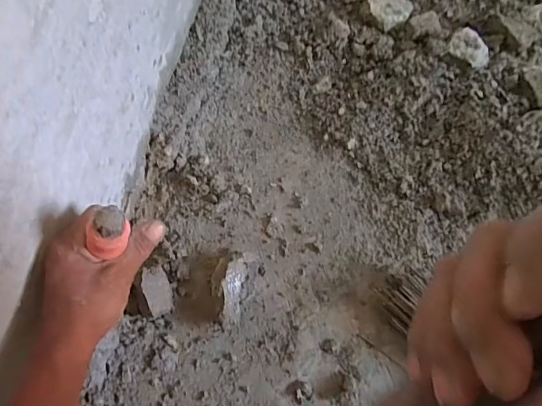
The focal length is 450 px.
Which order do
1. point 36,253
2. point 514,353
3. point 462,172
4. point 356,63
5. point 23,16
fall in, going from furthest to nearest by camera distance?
point 356,63
point 462,172
point 36,253
point 23,16
point 514,353

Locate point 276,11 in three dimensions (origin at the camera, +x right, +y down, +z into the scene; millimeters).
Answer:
(7, -279, 645)

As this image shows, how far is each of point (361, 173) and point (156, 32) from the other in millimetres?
296

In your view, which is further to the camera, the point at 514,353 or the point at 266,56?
the point at 266,56

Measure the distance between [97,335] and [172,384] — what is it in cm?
17.9

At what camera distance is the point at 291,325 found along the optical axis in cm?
50.9

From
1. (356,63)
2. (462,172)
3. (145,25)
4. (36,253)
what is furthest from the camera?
(356,63)

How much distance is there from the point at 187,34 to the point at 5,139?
367 mm

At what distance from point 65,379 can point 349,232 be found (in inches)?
13.71

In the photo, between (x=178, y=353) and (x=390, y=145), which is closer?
(x=178, y=353)

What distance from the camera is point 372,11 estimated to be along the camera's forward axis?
61.7 cm

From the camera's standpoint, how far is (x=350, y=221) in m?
0.551

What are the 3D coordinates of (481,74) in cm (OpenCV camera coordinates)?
(26.7, -16.5, 58.7)

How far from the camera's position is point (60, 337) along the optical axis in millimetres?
313

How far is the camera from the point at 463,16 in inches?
25.38

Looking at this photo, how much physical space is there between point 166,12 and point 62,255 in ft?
1.015

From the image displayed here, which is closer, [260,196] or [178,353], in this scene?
[178,353]

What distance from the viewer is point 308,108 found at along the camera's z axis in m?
0.593

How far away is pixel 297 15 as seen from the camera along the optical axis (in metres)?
0.641

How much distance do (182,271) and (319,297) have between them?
0.160 metres

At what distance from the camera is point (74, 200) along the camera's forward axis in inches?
15.38

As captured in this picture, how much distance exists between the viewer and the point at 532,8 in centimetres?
64.7

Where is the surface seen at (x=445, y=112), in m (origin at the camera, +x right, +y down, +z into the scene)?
(0.215, -0.113, 0.569)
